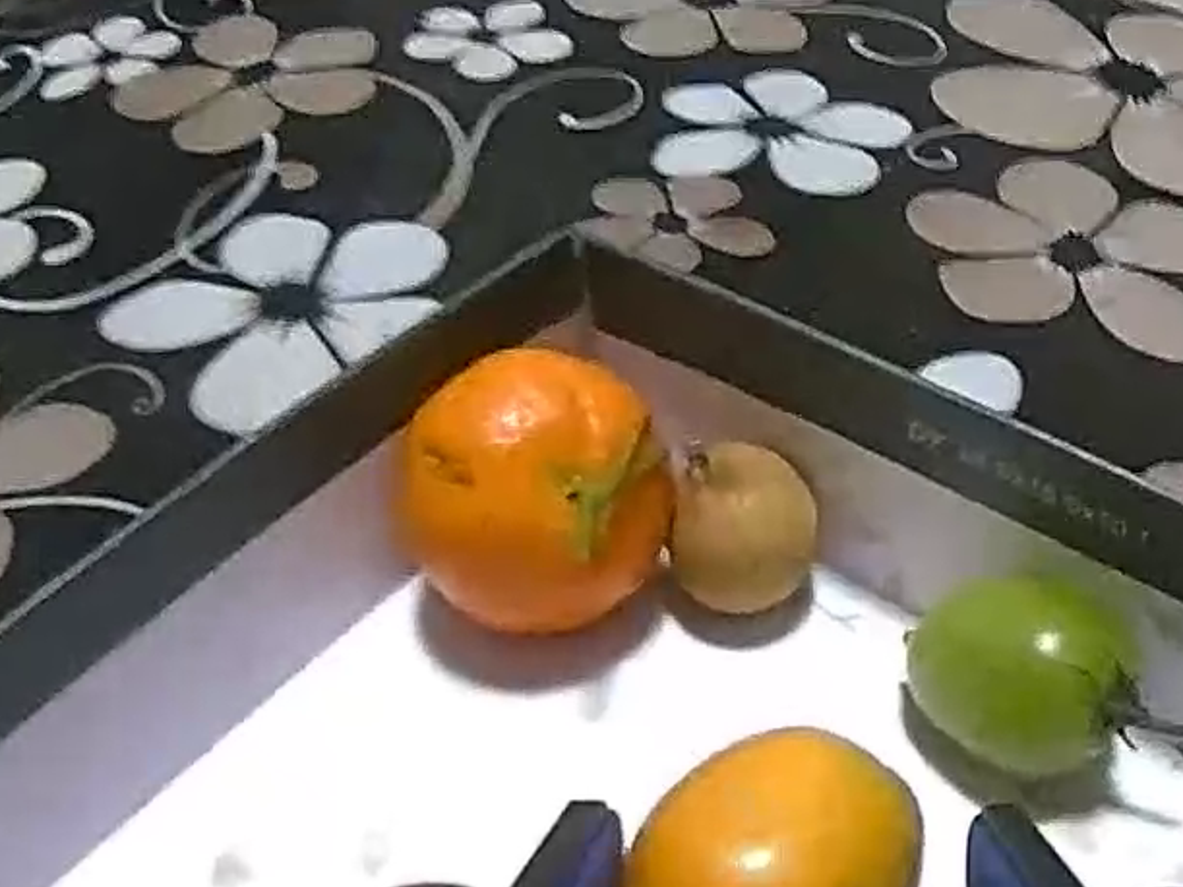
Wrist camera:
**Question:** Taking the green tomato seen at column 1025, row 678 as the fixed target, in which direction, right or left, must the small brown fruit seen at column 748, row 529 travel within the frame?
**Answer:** right

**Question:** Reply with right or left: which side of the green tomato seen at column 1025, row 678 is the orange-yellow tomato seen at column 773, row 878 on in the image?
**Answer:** left

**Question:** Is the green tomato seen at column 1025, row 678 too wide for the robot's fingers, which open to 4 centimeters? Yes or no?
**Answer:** no

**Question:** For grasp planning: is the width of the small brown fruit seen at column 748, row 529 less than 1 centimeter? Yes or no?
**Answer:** no

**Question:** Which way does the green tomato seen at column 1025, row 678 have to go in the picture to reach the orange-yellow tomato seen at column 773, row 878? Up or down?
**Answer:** down

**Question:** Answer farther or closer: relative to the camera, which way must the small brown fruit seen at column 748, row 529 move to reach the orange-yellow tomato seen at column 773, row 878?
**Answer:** closer

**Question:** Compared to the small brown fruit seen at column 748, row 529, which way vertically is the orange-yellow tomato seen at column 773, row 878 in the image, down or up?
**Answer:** down

